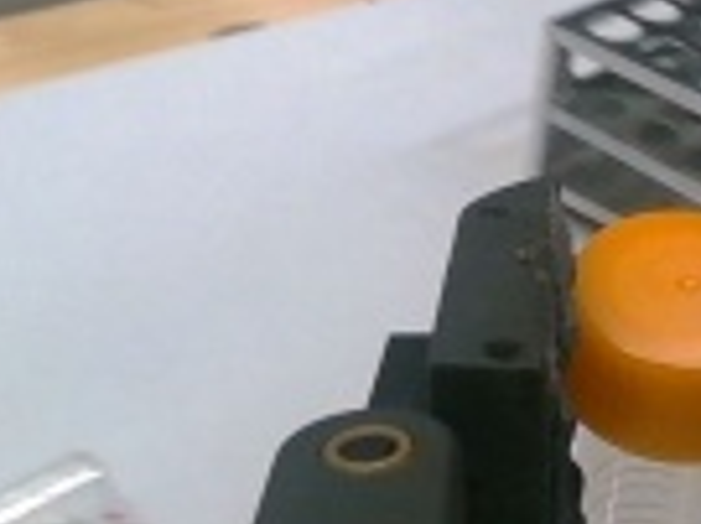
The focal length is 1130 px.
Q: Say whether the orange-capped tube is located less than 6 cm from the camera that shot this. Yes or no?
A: no
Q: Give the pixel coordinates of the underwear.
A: no underwear in view
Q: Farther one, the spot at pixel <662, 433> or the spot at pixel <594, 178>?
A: the spot at pixel <594, 178>
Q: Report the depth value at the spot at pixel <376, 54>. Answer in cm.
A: approximately 51.1 cm
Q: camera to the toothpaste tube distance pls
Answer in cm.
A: toothpaste tube not visible
